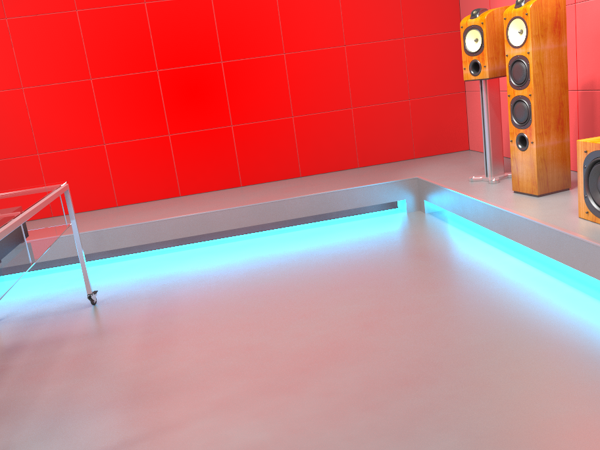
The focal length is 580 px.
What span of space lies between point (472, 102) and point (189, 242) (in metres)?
2.59

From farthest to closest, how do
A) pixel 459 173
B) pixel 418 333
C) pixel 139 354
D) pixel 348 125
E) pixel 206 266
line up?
pixel 348 125, pixel 459 173, pixel 206 266, pixel 139 354, pixel 418 333

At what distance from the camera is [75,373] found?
94.0 inches

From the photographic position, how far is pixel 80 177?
454 cm

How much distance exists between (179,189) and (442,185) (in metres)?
2.11

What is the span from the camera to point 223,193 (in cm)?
461

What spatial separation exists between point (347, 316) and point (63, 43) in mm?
3153

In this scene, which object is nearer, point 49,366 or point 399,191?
point 49,366

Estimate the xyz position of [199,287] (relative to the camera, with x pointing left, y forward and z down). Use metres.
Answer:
(0.56, 3.23, 0.35)

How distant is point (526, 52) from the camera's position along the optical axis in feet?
9.87

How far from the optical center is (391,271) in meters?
3.07

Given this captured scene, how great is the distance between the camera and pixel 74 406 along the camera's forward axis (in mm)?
2121

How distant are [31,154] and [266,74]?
191 centimetres

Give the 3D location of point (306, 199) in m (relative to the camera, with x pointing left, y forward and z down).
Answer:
(-0.04, 4.07, -0.18)

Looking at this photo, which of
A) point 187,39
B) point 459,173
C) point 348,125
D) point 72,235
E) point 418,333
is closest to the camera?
point 418,333

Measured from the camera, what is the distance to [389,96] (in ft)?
15.9

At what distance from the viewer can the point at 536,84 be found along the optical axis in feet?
9.90

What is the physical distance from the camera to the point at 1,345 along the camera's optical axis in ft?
9.16

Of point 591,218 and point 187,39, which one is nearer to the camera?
point 591,218

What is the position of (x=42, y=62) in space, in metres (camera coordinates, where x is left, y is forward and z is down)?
(1.92, 4.32, -1.21)

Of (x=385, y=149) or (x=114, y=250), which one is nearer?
(x=114, y=250)

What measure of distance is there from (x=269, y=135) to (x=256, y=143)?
0.39ft

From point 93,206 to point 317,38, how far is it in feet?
7.30
